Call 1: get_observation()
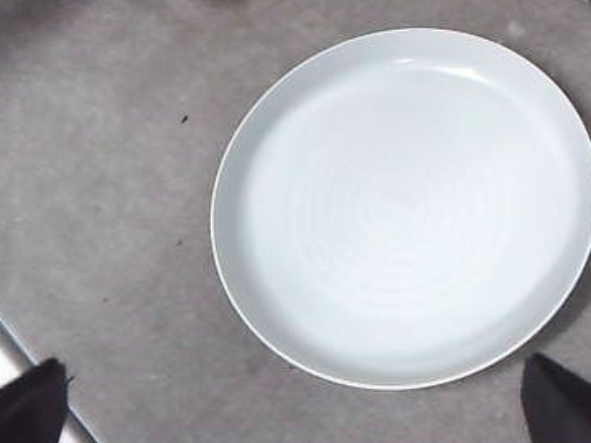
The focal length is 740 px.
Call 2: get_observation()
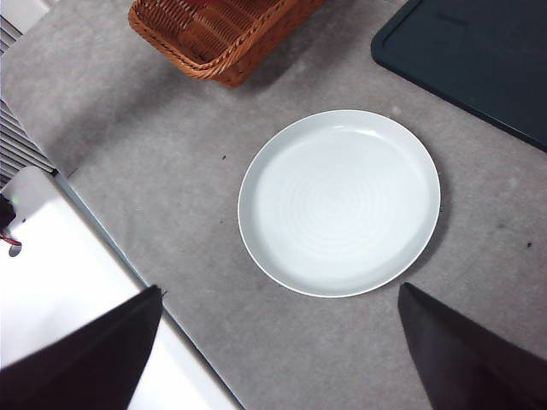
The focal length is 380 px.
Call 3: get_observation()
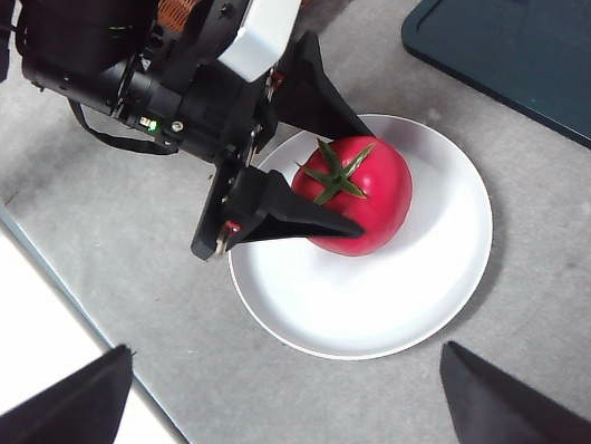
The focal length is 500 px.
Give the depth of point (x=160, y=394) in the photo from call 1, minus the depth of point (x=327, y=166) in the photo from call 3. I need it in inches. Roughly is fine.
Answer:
2 in.
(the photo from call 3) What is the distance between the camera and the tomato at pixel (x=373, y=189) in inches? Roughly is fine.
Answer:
12 in.
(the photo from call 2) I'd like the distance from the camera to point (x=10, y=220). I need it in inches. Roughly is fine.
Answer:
19 in.
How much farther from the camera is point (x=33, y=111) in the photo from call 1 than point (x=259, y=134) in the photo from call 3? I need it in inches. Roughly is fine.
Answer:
7 in.
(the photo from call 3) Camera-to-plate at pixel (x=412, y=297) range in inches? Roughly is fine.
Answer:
13 in.
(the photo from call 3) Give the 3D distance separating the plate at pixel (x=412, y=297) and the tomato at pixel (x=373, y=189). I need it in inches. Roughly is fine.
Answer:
3 in.
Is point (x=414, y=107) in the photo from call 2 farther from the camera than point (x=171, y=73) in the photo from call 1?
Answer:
No.
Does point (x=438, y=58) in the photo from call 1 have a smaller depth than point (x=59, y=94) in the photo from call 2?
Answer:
Yes.
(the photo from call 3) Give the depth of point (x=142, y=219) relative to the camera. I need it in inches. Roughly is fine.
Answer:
17 in.
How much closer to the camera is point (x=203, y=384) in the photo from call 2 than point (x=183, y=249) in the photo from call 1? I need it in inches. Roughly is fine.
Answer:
2 in.
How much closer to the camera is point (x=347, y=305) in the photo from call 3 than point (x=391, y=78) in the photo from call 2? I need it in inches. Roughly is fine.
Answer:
2 in.
